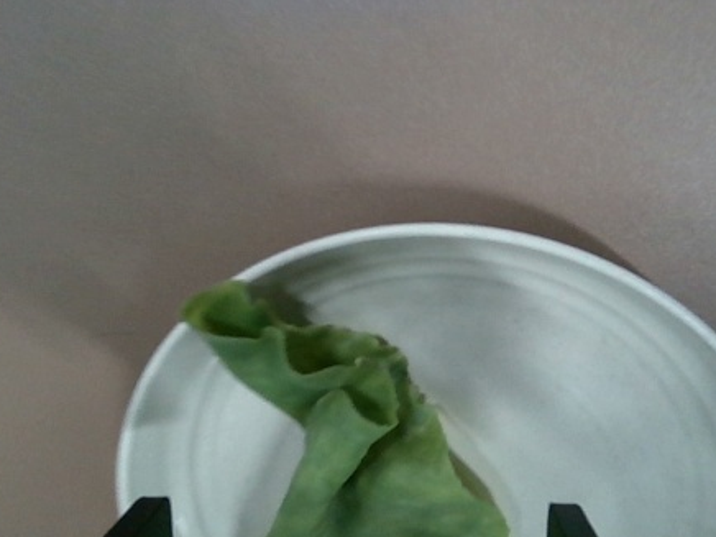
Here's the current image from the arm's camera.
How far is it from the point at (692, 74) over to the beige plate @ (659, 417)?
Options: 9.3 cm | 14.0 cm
9.3 cm
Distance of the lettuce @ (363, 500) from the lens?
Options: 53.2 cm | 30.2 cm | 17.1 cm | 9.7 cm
17.1 cm
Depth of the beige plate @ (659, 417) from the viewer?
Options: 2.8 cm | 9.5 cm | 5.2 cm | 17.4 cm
17.4 cm
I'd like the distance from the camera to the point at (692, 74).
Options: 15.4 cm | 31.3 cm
15.4 cm
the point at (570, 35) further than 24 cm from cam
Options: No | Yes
No
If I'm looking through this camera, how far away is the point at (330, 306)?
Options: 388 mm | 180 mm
180 mm
